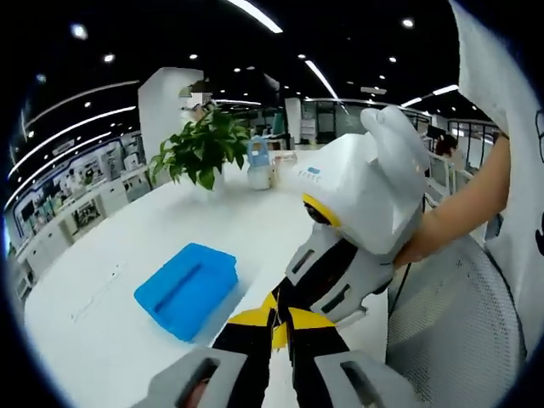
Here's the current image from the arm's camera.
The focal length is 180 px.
- Quick one: how much further out is the point at (x=182, y=277) than the point at (x=400, y=219)? No need to be exact.
- Approximately 9 in
- Find the real distance, not the image one, between the point at (x=183, y=221) and the point at (x=182, y=277). No need to be exact.
- Approximately 11 in
- Quick one: depth of the point at (x=330, y=96)? No need to be exact.
- Approximately 182 in
- Roughly how far is the point at (x=253, y=322) from the point at (x=400, y=219) in the actual scene? No need to be exact.
- Approximately 4 in
- What distance separates the point at (x=299, y=129) from the camera? No need to be exact.
- Approximately 212 in
- Check if the point at (x=183, y=221) is closer to camera than the point at (x=253, y=322). True or false?
- False
